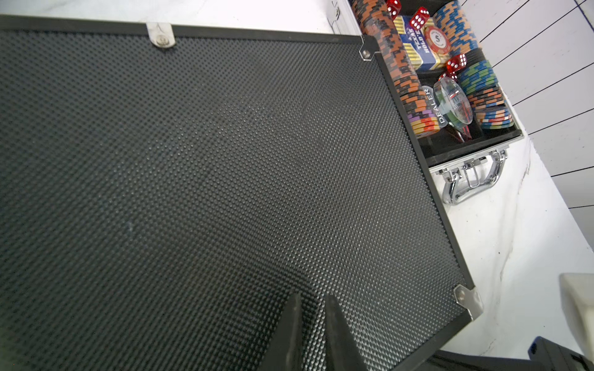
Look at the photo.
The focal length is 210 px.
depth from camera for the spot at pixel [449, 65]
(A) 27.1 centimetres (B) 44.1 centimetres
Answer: A
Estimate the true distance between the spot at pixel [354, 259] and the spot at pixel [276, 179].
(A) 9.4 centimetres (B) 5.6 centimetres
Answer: B
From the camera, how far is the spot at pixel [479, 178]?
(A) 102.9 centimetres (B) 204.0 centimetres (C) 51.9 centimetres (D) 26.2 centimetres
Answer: D
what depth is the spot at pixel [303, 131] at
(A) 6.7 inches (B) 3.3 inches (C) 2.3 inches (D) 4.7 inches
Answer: D
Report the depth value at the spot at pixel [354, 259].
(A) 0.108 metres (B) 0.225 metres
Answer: A
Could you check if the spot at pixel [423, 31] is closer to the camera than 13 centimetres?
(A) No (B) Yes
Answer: A
